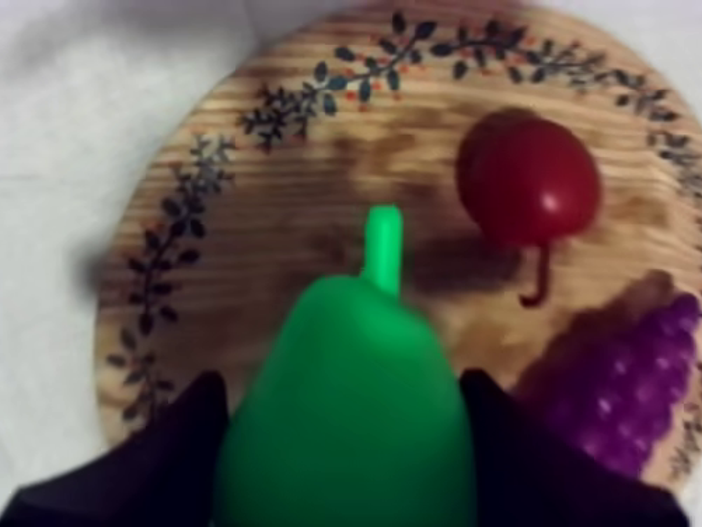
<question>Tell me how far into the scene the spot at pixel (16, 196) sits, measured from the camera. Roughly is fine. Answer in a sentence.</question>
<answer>The camera is separated from the spot at pixel (16, 196) by 18 cm.</answer>
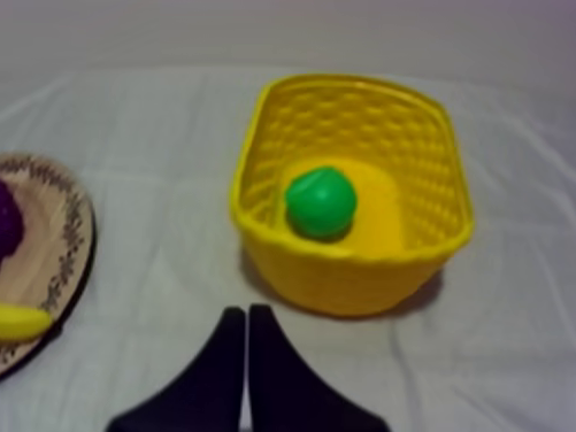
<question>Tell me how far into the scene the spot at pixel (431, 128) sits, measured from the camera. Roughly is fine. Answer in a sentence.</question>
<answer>The camera is separated from the spot at pixel (431, 128) by 41 cm.</answer>
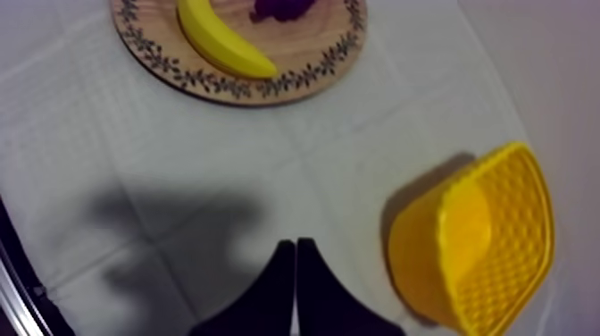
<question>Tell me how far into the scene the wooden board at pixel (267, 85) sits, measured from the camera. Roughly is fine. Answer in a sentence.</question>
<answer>The camera is separated from the wooden board at pixel (267, 85) by 34 cm.</answer>
